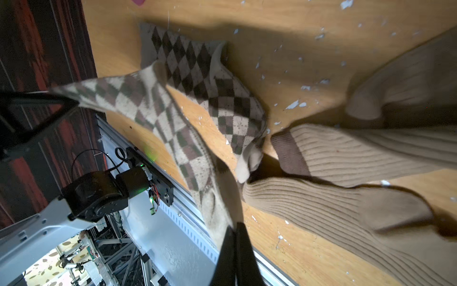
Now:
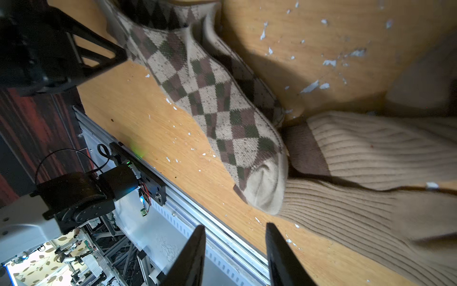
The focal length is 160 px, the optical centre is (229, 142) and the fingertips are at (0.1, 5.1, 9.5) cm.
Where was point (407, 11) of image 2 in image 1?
[353, 56]
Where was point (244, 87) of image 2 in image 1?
[242, 102]
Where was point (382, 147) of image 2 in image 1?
[343, 151]
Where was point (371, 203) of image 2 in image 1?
[342, 198]
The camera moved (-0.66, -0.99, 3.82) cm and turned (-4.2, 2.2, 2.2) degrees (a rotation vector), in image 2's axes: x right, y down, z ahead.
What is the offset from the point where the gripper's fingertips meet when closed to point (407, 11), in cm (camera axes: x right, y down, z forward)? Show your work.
Match in image 1: (353, 56)
Lens distortion: small
With the camera's turn undone = (353, 56) rotated by (4.2, -2.2, -2.2) degrees = (345, 38)
Parallax in x = 345 - 407 = -62 px
Pixels from centre = 345 - 229 = 116 px
Depth = (focal length × move right - pixels from centre × move ahead) / parallax = (160 × (-0.66) - 116 × 3.82) / (-62) = (-105.6 - 443.12) / (-62) = -548.72 / (-62) = 8.9 cm
Right of the camera ≈ 10.0 cm
Down from the camera ≈ -6.8 cm
From the fingertips = (right, down, depth) - fingertips = (10.0, -6.8, 8.9) - (0.1, 5.1, 9.5) = (9.9, -11.9, -0.6) cm
Would the fingertips close on that exact spot? no
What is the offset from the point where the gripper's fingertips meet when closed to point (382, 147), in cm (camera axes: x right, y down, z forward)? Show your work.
Match in image 1: (343, 151)
Lens distortion: small
With the camera's turn undone = (343, 151) rotated by (4.2, -2.2, -2.2) degrees = (334, 135)
Parallax in x = 334 - 382 = -48 px
Pixels from centre = 334 - 229 = 105 px
Depth = (focal length × move right - pixels from centre × move ahead) / parallax = (160 × (-0.66) - 105 × 3.82) / (-48) = (-105.6 - 401.1) / (-48) = -506.7 / (-48) = 10.6 cm
Right of the camera = (x - centre x) × depth / focal length = (382 - 229) × 10.6 / 160 = 10.1 cm
Down from the camera = (y - centre y) × depth / focal length = (147 - 142) × 10.6 / 160 = 0.3 cm
From the fingertips = (right, down, depth) - fingertips = (10.1, 0.3, 10.6) - (0.1, 5.1, 9.5) = (10.0, -4.8, 1.1) cm
Would the fingertips close on that exact spot? no
